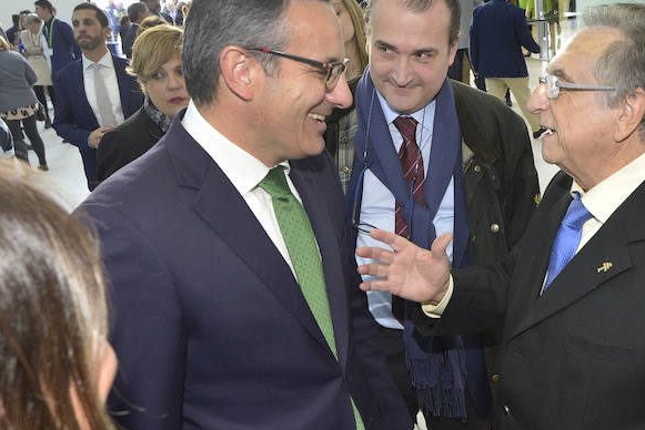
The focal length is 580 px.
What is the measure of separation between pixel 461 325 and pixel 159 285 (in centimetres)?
90

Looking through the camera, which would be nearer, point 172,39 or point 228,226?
point 228,226

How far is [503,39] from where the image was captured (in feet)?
22.6

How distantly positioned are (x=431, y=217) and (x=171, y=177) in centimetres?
102

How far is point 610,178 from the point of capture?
134cm

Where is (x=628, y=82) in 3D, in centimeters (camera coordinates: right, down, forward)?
(72, -31, 131)

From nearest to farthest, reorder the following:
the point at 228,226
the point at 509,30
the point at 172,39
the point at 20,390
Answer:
the point at 20,390 → the point at 228,226 → the point at 172,39 → the point at 509,30

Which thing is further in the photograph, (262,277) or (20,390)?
(262,277)

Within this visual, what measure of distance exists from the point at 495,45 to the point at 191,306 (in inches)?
261

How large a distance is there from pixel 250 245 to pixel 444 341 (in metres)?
1.06

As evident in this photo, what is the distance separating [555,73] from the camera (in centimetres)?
145

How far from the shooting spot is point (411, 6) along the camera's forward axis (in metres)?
1.99

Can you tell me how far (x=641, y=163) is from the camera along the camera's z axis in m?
1.32

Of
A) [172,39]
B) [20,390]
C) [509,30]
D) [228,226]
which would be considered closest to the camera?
[20,390]

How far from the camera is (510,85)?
7.16m

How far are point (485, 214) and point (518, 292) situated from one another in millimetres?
533

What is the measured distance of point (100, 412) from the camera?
564 mm

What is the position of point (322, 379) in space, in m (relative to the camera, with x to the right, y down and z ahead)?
(0.00, 0.38, 1.33)

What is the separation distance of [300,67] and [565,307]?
820mm

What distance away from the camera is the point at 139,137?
9.70 ft

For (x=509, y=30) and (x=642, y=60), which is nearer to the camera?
(x=642, y=60)

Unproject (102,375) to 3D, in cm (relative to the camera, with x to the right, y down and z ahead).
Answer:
(-22, 16, 61)

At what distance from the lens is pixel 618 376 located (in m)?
1.18
